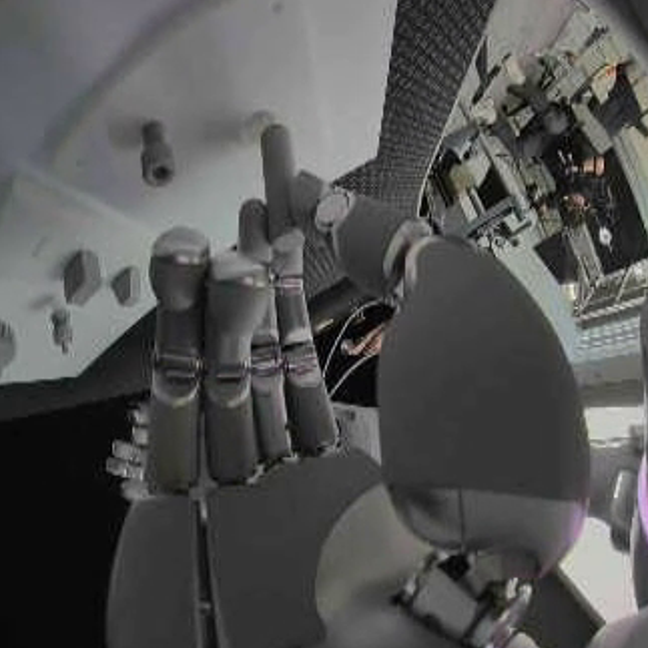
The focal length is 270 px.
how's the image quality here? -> Soft and a bit grainy, with muted colours.
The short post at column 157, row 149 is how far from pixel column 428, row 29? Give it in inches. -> Approximately 6.0 inches.
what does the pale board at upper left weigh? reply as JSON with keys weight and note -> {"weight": null, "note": "can't tell the board's weight from a photo"}
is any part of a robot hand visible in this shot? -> Yes, a grey robot hand with jointed fingers fills much of the frame.
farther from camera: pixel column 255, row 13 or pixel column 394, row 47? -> Probably pixel column 394, row 47.
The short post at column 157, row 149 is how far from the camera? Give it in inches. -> Approximately 3.2 inches.
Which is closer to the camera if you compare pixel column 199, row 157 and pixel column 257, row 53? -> Pixel column 257, row 53 is in front.
